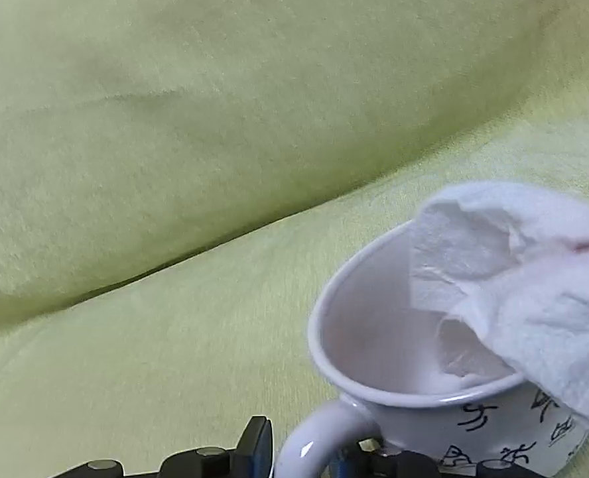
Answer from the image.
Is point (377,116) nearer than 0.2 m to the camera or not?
Nope
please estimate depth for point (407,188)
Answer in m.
About 0.364 m
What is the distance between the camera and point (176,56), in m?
About 0.407 m
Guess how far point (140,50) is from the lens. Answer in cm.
About 40.7 cm
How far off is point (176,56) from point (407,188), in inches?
About 9.0 in
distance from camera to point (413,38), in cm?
About 38.9 cm
